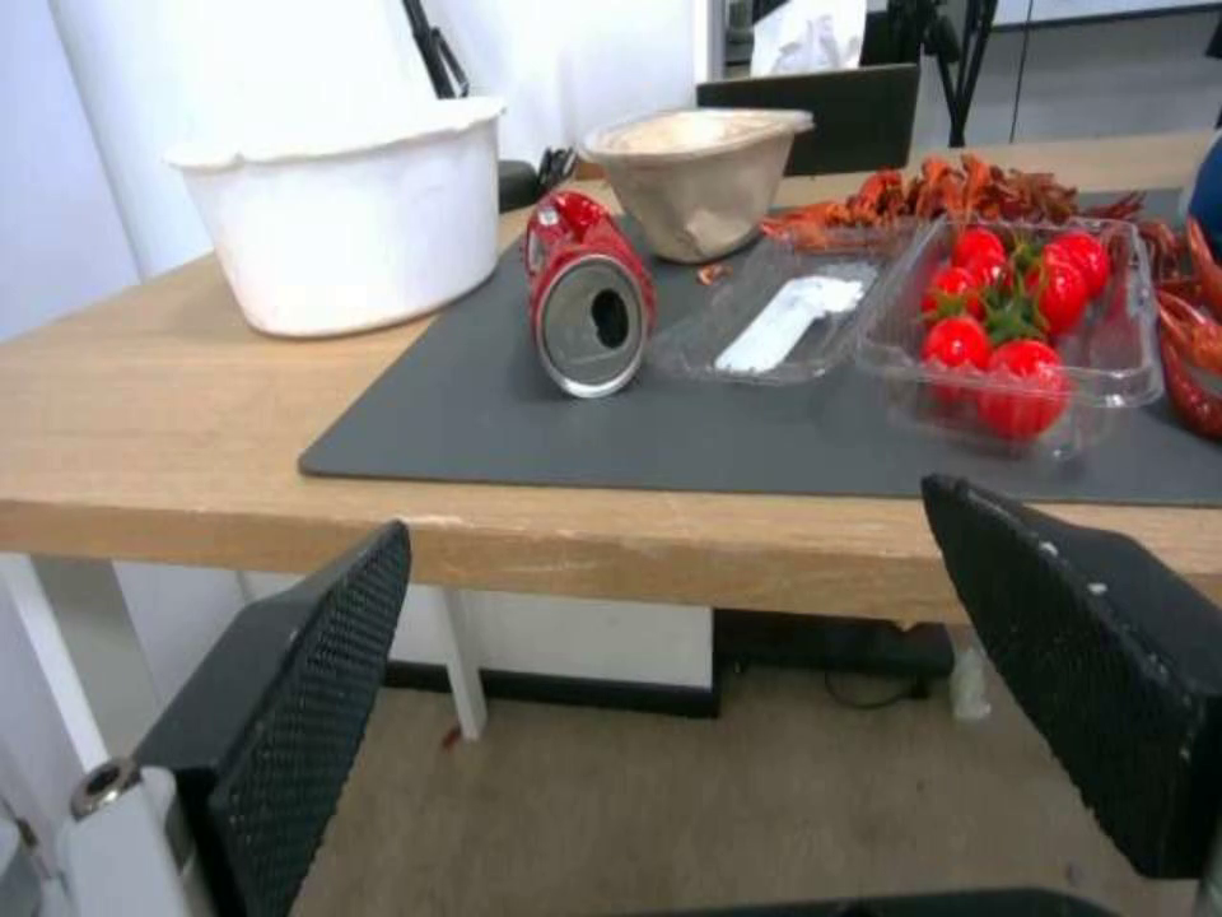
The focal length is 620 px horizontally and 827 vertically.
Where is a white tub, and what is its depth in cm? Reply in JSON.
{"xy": [350, 227], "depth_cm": 37.9}
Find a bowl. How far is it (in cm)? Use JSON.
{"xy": [694, 173], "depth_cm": 40.6}
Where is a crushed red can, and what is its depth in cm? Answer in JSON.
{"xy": [592, 288], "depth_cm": 28.9}
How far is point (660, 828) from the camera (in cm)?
100.4
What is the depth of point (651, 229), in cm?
44.8
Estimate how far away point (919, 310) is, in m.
0.315
